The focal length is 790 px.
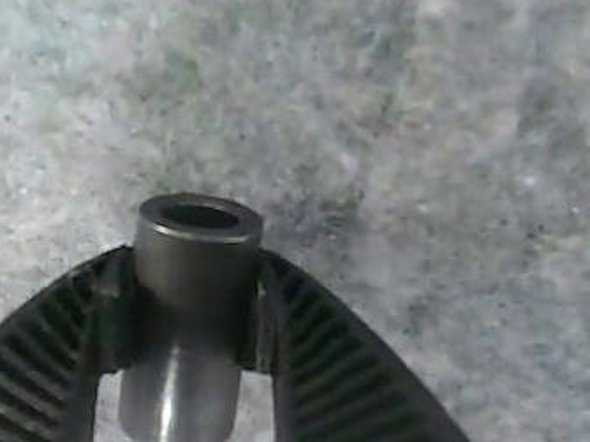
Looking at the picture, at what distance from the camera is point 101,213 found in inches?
5.01

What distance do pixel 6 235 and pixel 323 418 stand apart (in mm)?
64

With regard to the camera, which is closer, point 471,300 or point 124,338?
point 124,338

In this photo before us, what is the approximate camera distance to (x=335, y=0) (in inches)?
4.60

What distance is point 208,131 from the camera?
123 mm

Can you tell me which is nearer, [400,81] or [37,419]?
[37,419]

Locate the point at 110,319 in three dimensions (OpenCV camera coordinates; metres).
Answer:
(-0.025, 0.013, 0.109)

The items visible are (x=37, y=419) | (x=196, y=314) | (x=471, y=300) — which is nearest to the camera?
(x=37, y=419)

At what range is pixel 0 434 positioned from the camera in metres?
0.087

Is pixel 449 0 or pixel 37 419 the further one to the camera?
pixel 449 0

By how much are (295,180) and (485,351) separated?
0.139 feet

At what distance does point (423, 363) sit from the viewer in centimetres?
13.5

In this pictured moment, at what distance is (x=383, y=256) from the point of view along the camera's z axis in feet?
0.425

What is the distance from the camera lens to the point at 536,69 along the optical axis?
120 millimetres

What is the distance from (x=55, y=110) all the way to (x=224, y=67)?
0.091ft

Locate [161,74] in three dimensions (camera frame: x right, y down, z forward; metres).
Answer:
(-0.021, -0.023, 0.120)

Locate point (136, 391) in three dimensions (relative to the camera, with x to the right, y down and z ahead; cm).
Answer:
(-2.3, 2.5, 11.6)

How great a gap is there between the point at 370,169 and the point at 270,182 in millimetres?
16

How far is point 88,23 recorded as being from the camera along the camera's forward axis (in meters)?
0.118

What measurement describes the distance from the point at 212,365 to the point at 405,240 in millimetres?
37

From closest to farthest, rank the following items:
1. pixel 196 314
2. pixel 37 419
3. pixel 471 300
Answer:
1. pixel 37 419
2. pixel 196 314
3. pixel 471 300

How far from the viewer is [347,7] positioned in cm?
11.7

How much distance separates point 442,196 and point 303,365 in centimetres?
4.0
